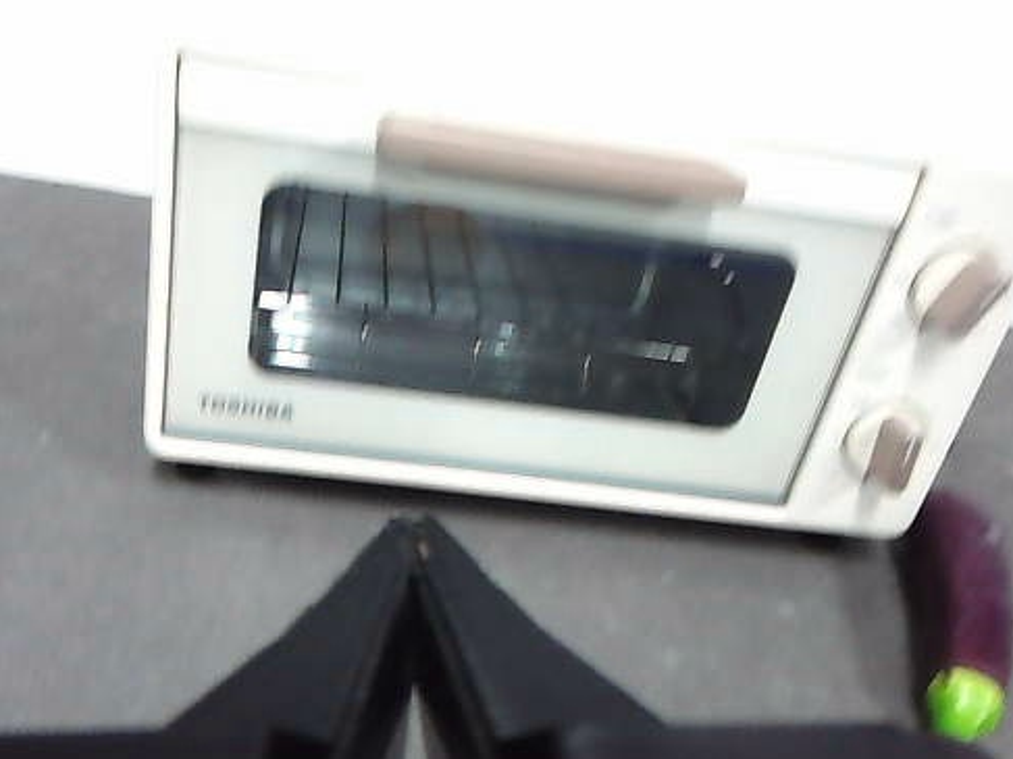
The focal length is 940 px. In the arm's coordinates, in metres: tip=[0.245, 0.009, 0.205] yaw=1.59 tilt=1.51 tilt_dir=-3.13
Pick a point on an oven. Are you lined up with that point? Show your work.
Oven: pixel (365, 312)
Spot straight below the gripper: below the picture
Gap right in the picture ≈ -0.008 m
Gap up in the picture ≈ 0.265 m
Picture right, in the arm's axes = (cos(yaw), sin(yaw)) = (cos(1.59), sin(1.59)) = (-0.019, 1.000)
Picture up, in the arm's axes = (-sin(yaw), cos(yaw)) = (-1.000, -0.019)
Move = gap right × picture right + gap up × picture up = -0.008 × (-0.019, 1.000) + 0.265 × (-1.000, -0.019) = (-0.265, -0.013) m
New position = tip + move = (0.245, 0.009) + (-0.265, -0.013) = (-0.020, -0.004) m
Length of the move = √((-0.265)² + (-0.013)²) = 0.265 m
Lined up (within 0.02 m)? 0.265 ≥ 0.02, so no
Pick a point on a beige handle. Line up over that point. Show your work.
Beige handle: pixel (444, 146)
Spot straight below the gripper: below the picture
Gap right in the picture ≈ 0.010 m
Gap up in the picture ≈ 0.242 m
Picture right, in the arm's axes = (cos(yaw), sin(yaw)) = (cos(1.59), sin(1.59)) = (-0.019, 1.000)
Picture up, in the arm's axes = (-sin(yaw), cos(yaw)) = (-1.000, -0.019)
Move = gap right × picture right + gap up × picture up = 0.010 × (-0.019, 1.000) + 0.242 × (-1.000, -0.019) = (-0.242, 0.005) m
New position = tip + move = (0.245, 0.009) + (-0.242, 0.005) = (0.003, 0.014) m
Length of the move = √((-0.242)² + 0.005²) = 0.242 m
Already lined up (within 0.02 m)? 0.242 ≥ 0.02, so no
